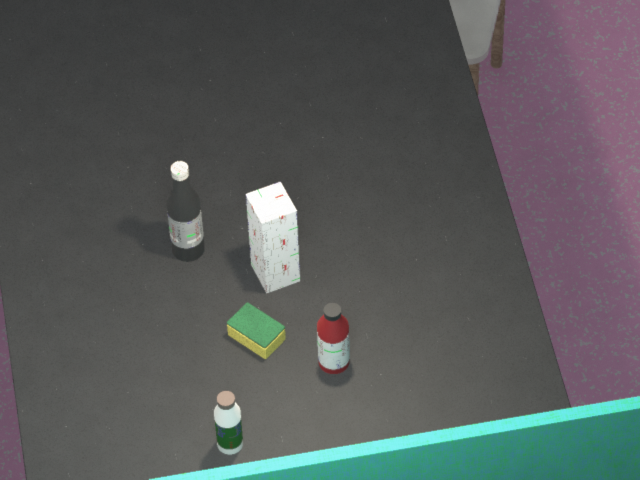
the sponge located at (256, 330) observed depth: 4.31 metres
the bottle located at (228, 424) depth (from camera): 4.12 metres
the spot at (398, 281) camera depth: 4.41 metres
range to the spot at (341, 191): 4.54 metres
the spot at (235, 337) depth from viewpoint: 4.34 metres
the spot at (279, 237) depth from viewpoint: 4.30 metres
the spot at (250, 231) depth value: 4.35 metres
